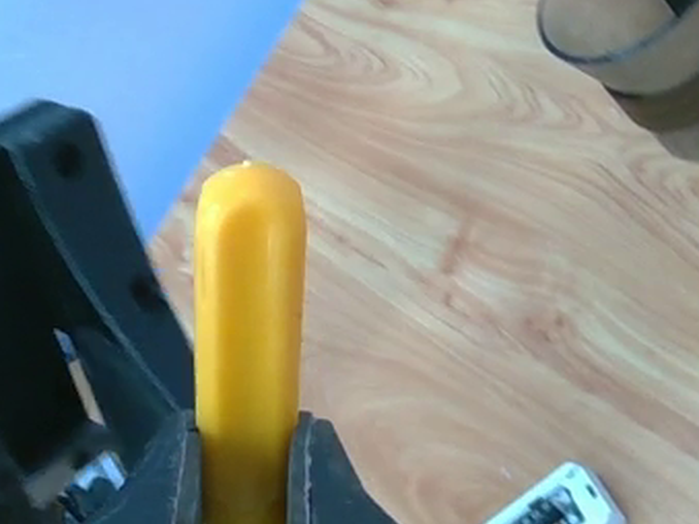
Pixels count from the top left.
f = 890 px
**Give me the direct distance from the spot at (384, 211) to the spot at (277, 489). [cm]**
About 49.1 centimetres

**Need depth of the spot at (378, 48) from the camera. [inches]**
About 27.4 inches

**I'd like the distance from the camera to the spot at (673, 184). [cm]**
About 48.1 centimetres

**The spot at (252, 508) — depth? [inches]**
About 5.2 inches

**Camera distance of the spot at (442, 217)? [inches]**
About 22.8 inches

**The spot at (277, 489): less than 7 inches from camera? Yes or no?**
Yes

